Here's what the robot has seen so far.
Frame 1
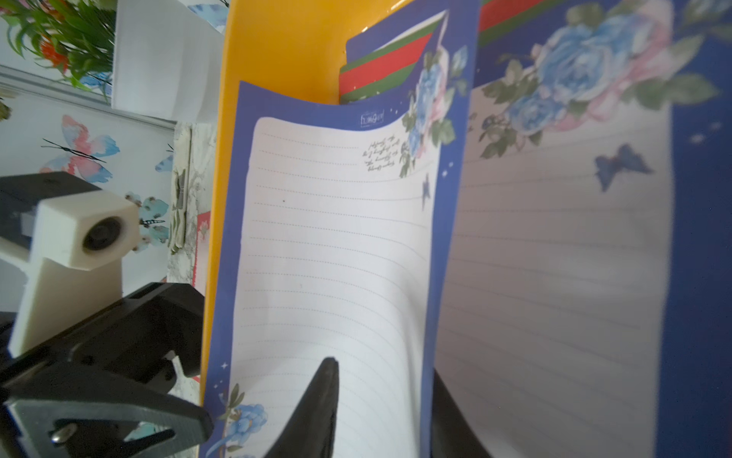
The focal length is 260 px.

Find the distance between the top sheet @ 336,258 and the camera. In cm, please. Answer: 13.9 centimetres
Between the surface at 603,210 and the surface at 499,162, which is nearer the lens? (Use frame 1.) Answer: the surface at 603,210
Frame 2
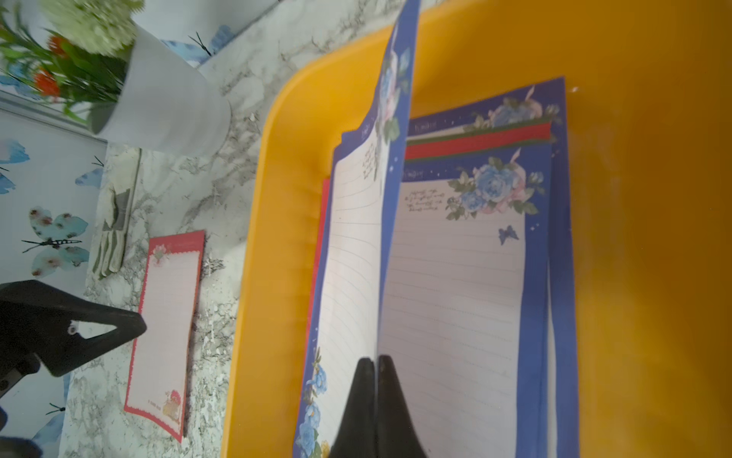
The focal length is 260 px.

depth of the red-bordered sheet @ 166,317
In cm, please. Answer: 36.7 centimetres
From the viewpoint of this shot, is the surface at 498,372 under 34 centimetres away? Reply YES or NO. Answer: YES
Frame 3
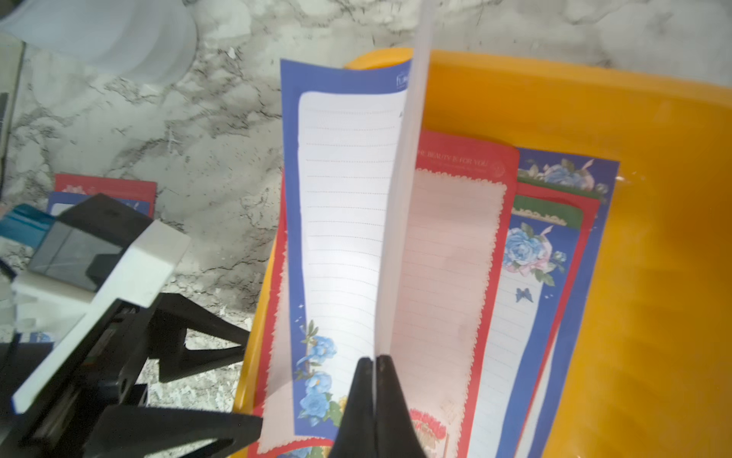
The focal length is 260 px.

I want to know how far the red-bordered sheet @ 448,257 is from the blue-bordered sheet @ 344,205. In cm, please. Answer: 10.4 centimetres
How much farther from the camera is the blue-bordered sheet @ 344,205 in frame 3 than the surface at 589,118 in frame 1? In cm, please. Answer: 4.7 centimetres
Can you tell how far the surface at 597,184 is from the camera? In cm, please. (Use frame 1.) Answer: 7.4 centimetres
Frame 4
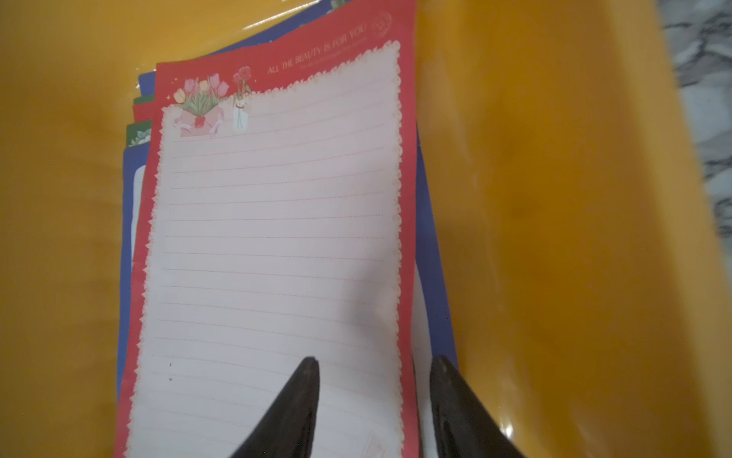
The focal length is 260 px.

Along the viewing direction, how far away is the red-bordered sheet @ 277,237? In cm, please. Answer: 12.8 centimetres
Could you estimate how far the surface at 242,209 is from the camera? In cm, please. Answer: 13.4 centimetres
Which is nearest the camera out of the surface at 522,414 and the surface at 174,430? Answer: the surface at 522,414
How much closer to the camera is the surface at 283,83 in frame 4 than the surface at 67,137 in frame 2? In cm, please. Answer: 49.5 centimetres
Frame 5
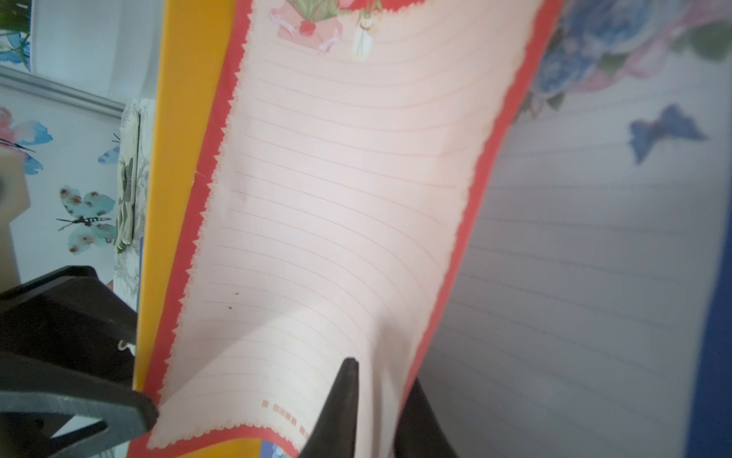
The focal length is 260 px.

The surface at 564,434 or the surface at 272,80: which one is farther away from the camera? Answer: the surface at 272,80
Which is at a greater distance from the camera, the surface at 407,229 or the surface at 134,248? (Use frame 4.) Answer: the surface at 134,248
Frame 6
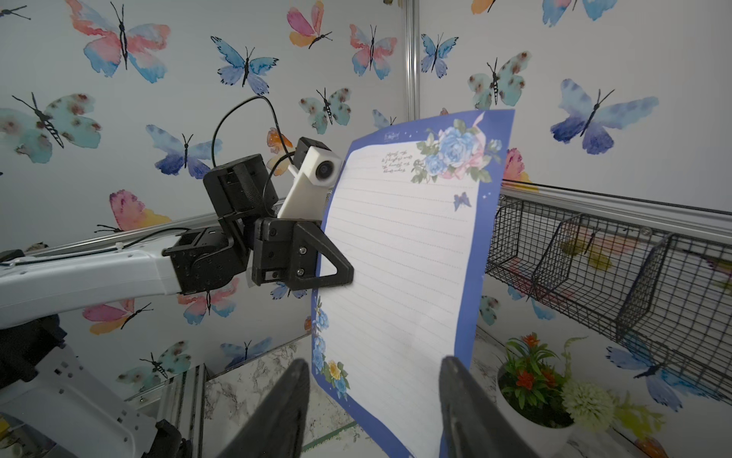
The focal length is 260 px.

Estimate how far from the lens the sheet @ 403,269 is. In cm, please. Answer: 18.6 centimetres
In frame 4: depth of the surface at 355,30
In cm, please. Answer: 12.1 centimetres
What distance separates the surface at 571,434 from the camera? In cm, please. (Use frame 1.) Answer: 7.8 centimetres
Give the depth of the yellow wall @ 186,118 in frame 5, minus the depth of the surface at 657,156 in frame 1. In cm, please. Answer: 4.0 centimetres
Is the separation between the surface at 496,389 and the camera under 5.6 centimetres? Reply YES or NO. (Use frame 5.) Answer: NO
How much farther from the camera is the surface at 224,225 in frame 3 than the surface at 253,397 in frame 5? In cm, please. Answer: 13.7 centimetres
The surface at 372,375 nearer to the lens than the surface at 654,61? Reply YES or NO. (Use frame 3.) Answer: YES
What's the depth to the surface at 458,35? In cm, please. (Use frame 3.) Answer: 21.4 centimetres
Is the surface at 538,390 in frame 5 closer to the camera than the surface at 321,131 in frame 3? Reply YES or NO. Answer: YES
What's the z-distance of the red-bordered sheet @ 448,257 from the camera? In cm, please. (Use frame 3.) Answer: 19.2 centimetres
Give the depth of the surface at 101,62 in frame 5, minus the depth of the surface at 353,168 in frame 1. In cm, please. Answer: 9.8 centimetres
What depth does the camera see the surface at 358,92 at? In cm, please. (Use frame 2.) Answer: 19.1 centimetres
